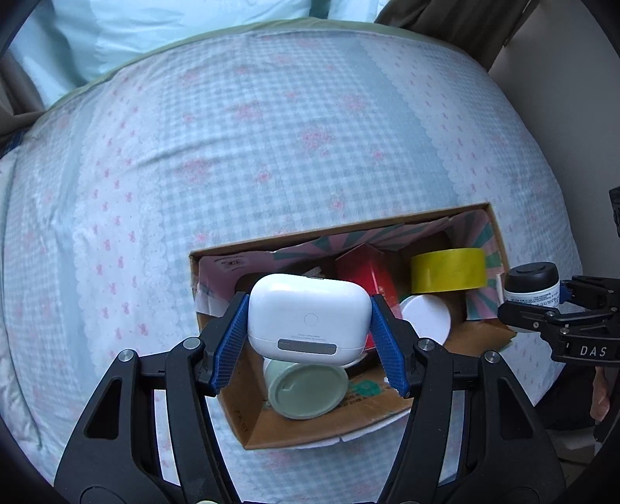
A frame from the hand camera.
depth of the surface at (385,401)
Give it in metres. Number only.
0.174
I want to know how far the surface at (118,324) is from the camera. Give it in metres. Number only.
0.223
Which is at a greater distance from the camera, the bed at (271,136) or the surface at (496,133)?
surface at (496,133)
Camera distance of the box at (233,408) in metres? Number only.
0.150
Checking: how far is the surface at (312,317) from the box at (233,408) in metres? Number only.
0.135
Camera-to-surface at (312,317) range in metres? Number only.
0.093
